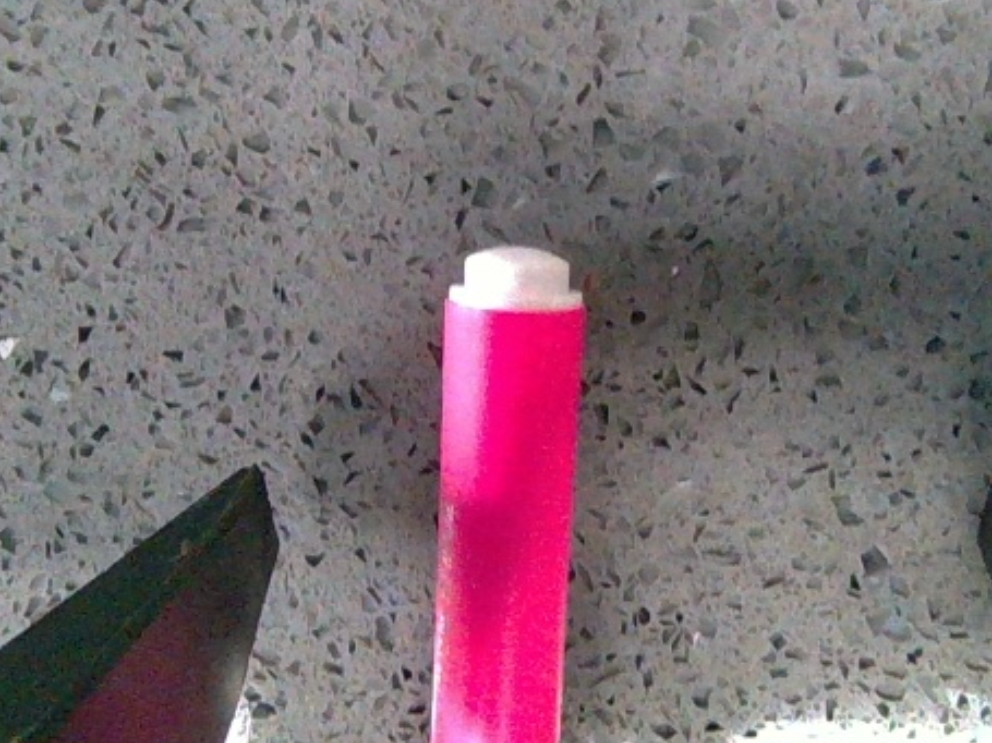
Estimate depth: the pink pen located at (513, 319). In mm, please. 91 mm
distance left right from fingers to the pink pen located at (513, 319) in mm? left: 11 mm
